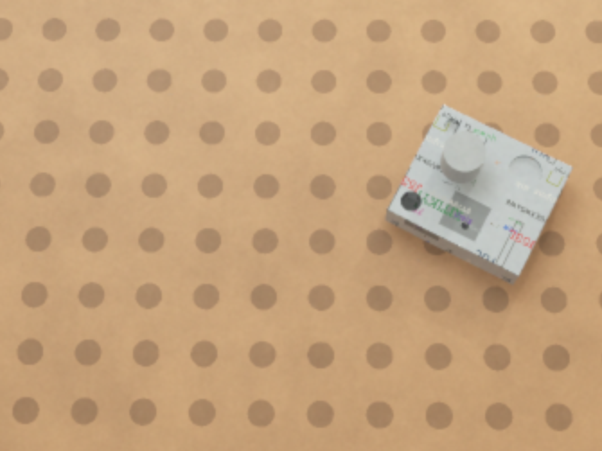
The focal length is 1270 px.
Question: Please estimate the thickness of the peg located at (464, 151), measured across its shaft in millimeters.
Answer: 31

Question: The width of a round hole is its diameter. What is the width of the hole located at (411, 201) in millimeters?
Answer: 16

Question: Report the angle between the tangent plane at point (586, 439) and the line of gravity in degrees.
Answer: 90

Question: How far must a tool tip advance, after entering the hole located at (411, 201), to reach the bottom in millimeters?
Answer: 20

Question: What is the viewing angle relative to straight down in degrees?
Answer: 15

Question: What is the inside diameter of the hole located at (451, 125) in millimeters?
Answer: 12

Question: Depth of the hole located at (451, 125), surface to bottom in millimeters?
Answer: 5

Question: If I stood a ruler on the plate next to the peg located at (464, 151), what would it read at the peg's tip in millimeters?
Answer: 29

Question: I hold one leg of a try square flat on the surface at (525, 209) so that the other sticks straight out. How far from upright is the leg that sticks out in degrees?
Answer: 0

